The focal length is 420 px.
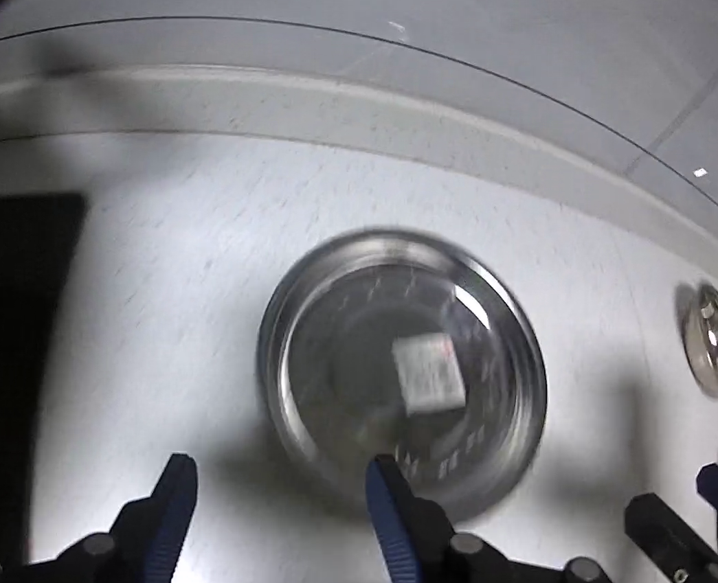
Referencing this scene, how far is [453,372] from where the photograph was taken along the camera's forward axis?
23.6cm

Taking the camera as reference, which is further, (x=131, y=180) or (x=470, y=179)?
(x=470, y=179)

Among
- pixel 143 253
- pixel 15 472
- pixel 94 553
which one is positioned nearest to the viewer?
pixel 94 553

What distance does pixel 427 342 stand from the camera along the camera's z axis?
0.24 meters

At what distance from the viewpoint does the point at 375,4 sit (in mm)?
202

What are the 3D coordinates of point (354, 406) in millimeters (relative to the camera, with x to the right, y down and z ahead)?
(-1, 58, 210)

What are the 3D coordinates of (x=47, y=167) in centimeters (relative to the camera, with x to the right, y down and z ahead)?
(-20.1, -9.3, 21.8)

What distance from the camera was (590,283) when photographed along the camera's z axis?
0.31 metres

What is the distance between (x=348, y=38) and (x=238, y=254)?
14.8 centimetres

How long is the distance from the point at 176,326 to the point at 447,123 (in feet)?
0.71

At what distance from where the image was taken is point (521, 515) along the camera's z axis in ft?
0.69

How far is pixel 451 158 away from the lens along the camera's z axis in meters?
0.30

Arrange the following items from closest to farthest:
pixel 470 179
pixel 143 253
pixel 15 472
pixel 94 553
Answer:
pixel 94 553 → pixel 15 472 → pixel 143 253 → pixel 470 179

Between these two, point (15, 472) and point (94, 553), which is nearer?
point (94, 553)

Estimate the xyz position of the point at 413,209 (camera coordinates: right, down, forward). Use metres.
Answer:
(0.038, -0.056, 0.282)

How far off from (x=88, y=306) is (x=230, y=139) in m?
0.15

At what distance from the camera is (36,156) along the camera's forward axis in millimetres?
219

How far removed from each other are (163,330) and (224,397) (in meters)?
0.05

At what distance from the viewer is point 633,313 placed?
0.32 m

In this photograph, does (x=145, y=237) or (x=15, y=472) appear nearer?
(x=15, y=472)

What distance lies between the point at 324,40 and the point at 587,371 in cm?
27.7

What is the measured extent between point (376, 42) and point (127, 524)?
0.863 feet

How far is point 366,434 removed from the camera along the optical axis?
0.20 metres
